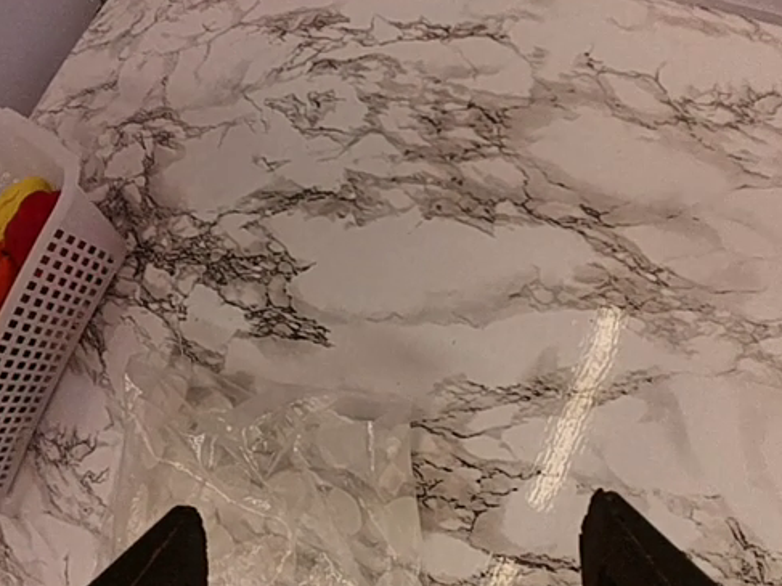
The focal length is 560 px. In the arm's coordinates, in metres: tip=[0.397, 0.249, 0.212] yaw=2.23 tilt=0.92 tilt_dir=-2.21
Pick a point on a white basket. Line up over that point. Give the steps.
White basket: pixel (77, 256)
Spot straight below the gripper: (516, 501)
Gap right in the image ~ -0.292 m
Gap up in the image ~ 0.163 m
Image right, in the arm's axes = (cos(yaw), sin(yaw)) = (cos(2.23), sin(2.23)) = (-0.612, 0.790)
Image up, in the arm's axes = (-sin(yaw), cos(yaw)) = (-0.790, -0.612)
Move = gap right * image right + gap up * image up = -0.292 * (-0.612, 0.790) + 0.163 * (-0.790, -0.612) = (0.050, -0.330) m
Goal = tip + move = (0.397, 0.249) + (0.050, -0.330) = (0.447, -0.081) m
Distance to move = sqrt(0.050**2 + (-0.330)**2) = 0.334 m
Lined up before moving (within 0.02 m)? 0.334 >= 0.02, so no
